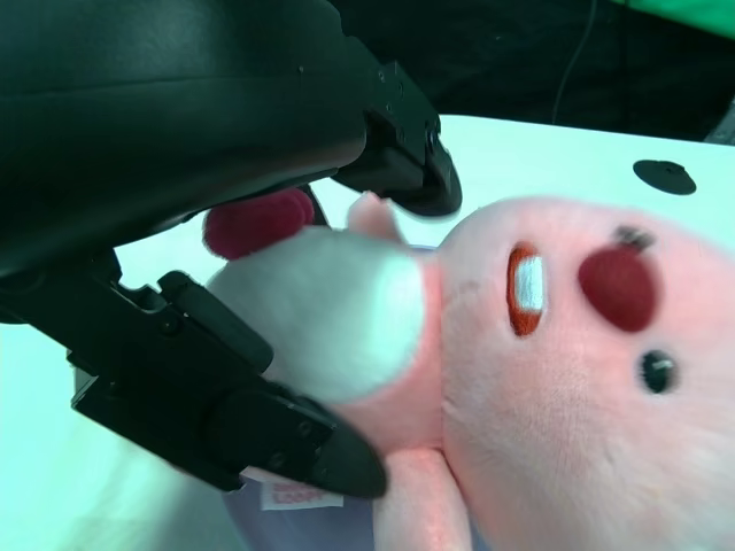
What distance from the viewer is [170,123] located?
0.059m

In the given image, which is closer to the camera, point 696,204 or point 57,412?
point 57,412

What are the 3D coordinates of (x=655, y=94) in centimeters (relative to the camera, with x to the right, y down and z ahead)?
(40.3, -26.0, 64.6)

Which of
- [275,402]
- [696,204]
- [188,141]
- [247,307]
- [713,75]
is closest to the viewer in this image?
[188,141]

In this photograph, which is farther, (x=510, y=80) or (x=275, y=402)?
(x=510, y=80)

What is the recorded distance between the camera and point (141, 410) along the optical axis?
80mm

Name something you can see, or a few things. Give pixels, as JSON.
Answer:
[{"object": "small white tag", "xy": [301, 497]}, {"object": "doll", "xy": [551, 402]}]

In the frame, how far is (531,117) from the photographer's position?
67.4 centimetres

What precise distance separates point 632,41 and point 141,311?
0.733 metres

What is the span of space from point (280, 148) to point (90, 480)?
196 mm

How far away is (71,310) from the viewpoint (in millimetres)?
72

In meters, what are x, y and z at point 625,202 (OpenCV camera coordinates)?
(0.216, -0.063, 0.389)

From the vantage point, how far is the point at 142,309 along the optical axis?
0.078 metres

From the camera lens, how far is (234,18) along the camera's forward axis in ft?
0.215

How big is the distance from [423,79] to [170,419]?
2.160 ft

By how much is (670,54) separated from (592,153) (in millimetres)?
313

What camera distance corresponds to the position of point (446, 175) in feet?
0.499

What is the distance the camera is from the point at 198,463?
87 millimetres
